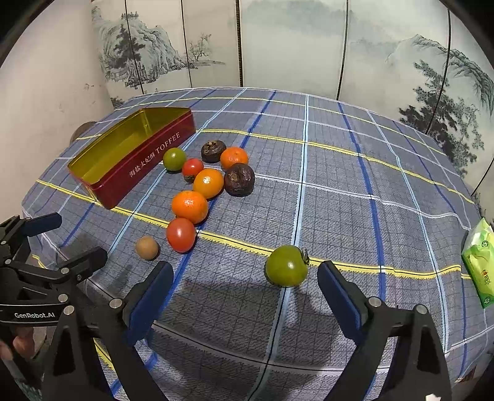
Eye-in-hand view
Prompt: The small tan fruit and the lone green tomato: which is further from the camera?
1. the small tan fruit 2. the lone green tomato
Response: 1

Prompt: how far away is the small tan fruit located at (x=147, y=247) from the lone green tomato located at (x=286, y=265)
1. 197 mm 2. 292 mm 3. 90 mm 4. 133 mm
Response: 4

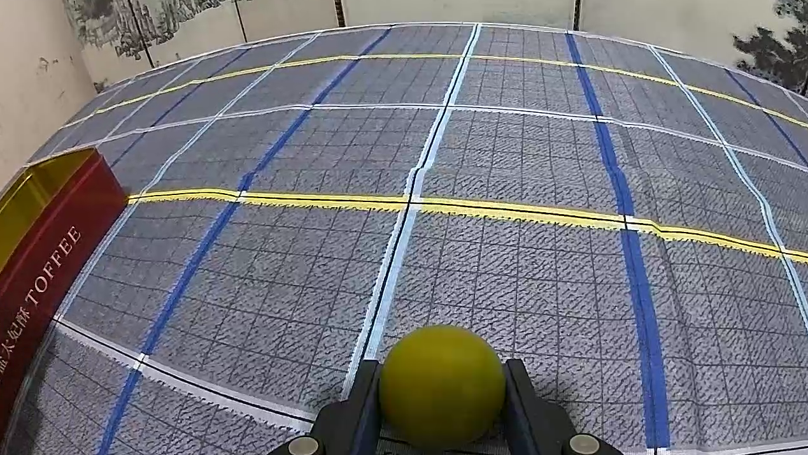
Prompt: The blue-grey checked cloth and the yellow-green round fruit: which is further from the camera?
1. the yellow-green round fruit 2. the blue-grey checked cloth
Response: 2

Prompt: how far away is the yellow-green round fruit located at (x=442, y=385) from the blue-grey checked cloth located at (x=506, y=157)
1. 92 mm 2. 149 mm
Response: 2

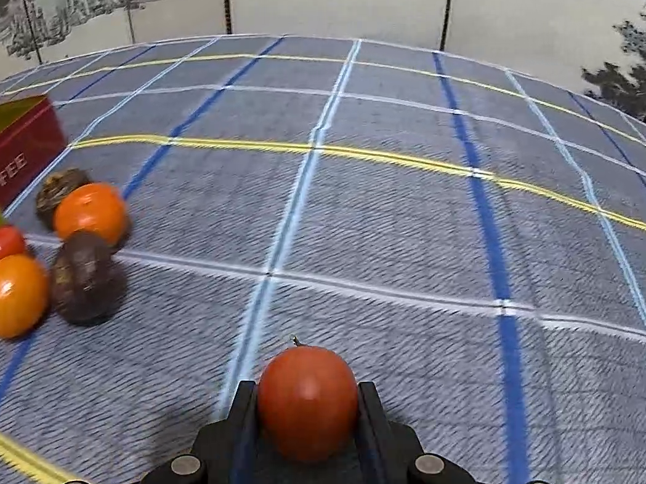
Prompt: The red tomato and the checked counter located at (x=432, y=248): which is further from the camera?
1. the checked counter 2. the red tomato
Response: 1

Prompt: how far away is the red tomato located at (x=306, y=401) from the checked counter
1. 57 mm 2. 110 mm 3. 30 mm
Response: 2

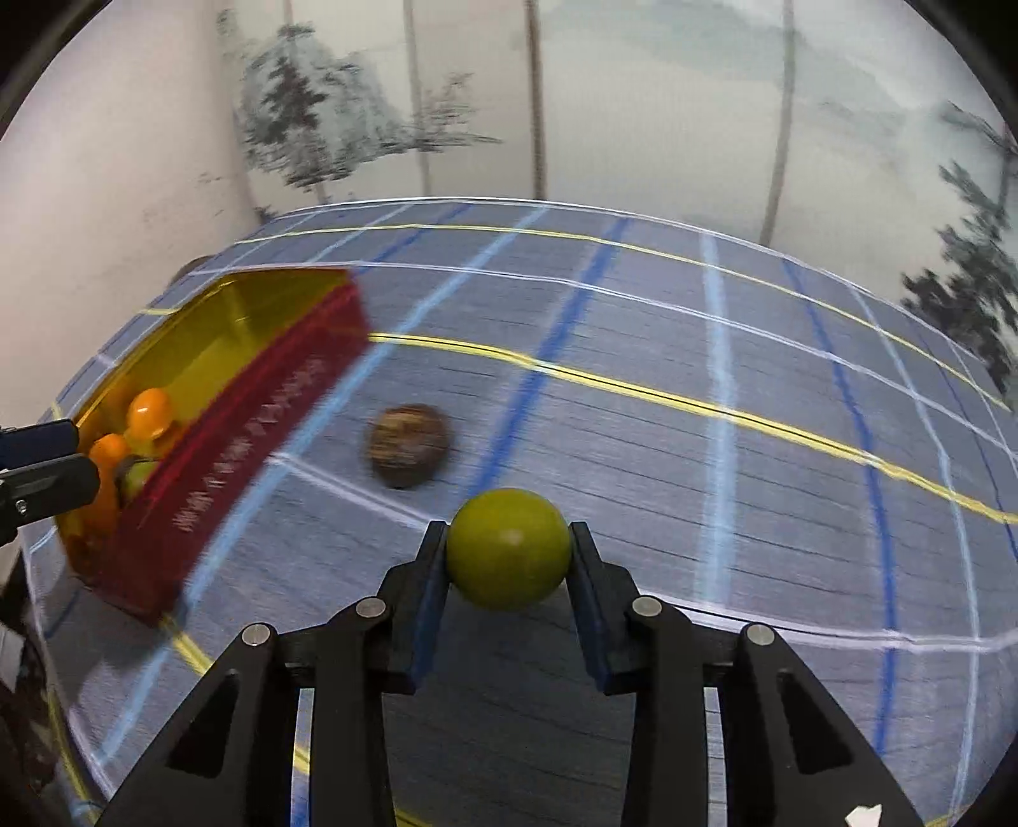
Prompt: The brown fruit located at (x=407, y=445) and the green fruit located at (x=508, y=547): which is further from the camera?
1. the green fruit 2. the brown fruit
Response: 2

Prompt: how far away is the tin located at (x=254, y=420) from the bench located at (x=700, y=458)
1. 218 mm 2. 32 mm 3. 115 mm 4. 61 mm
Response: 1

